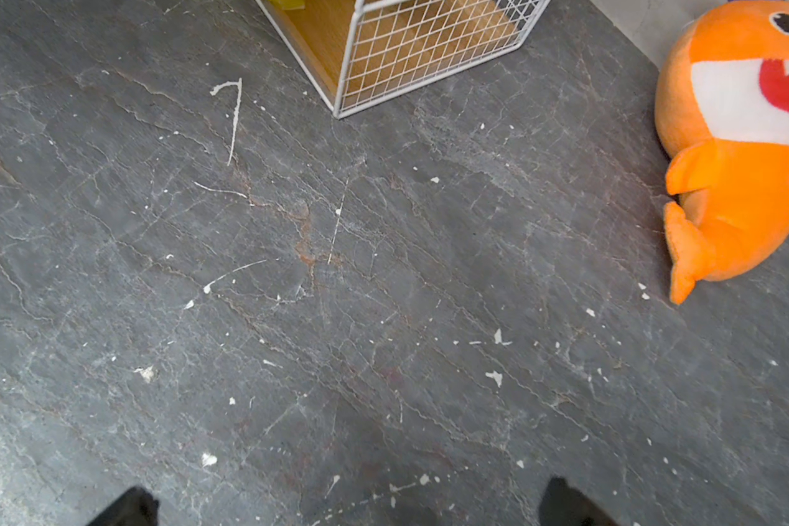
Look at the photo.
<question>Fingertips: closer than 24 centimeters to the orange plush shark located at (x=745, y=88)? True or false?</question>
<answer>false</answer>
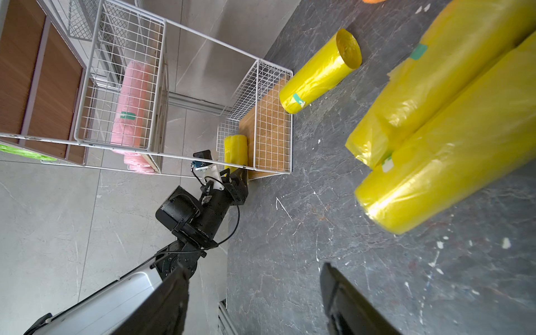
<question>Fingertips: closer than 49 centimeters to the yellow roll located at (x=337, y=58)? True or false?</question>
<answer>true</answer>
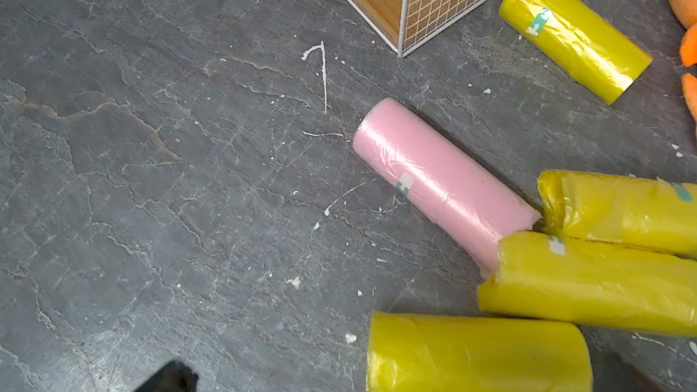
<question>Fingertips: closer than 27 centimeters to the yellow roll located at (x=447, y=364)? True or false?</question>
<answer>true</answer>
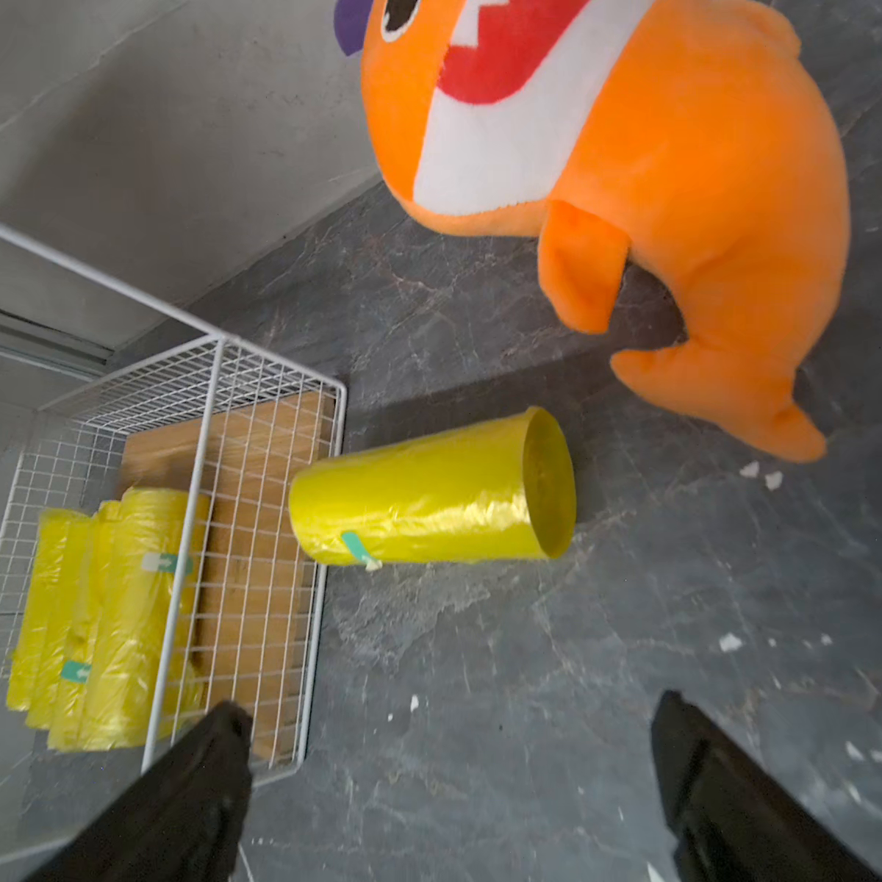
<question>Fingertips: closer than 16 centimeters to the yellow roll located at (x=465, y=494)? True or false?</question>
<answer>true</answer>
